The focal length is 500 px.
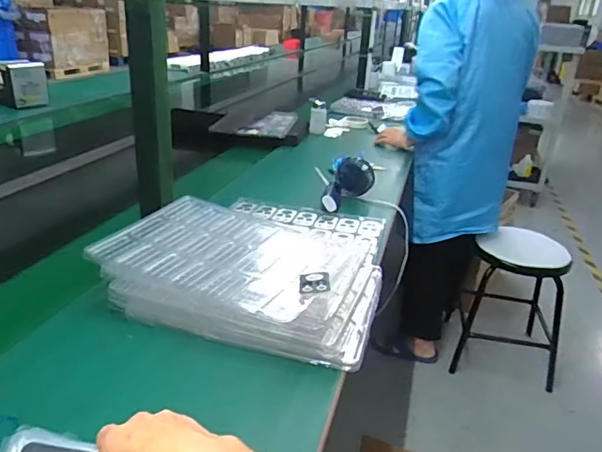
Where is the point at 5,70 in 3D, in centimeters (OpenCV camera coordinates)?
(-100.0, -52.5, 169.1)

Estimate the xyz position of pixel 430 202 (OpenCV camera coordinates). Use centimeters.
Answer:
(40.1, -7.3, 155.2)

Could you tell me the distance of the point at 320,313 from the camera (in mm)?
614

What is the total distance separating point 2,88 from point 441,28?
4.797ft

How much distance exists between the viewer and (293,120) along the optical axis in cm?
162.5

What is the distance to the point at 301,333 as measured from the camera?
59.3 centimetres

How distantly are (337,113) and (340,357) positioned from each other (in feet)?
4.642

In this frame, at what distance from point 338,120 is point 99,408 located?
1439 millimetres

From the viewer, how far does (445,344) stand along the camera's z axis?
1.831m

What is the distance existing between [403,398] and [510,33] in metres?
1.194

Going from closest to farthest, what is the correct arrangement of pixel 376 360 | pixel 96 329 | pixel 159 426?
pixel 159 426 < pixel 96 329 < pixel 376 360

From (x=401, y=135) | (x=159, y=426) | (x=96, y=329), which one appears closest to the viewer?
(x=159, y=426)

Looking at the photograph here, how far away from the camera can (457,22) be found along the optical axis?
127.8cm

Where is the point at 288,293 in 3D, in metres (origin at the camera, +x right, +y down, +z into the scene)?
(-0.015, 0.083, 0.615)

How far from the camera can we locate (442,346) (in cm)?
183.5

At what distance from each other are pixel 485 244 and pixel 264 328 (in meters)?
1.287

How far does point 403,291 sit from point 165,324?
1214 mm

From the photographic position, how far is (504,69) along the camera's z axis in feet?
4.394

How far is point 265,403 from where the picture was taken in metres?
0.537

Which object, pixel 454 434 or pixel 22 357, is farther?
pixel 454 434

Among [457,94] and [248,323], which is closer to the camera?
[248,323]

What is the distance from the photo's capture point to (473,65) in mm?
1332
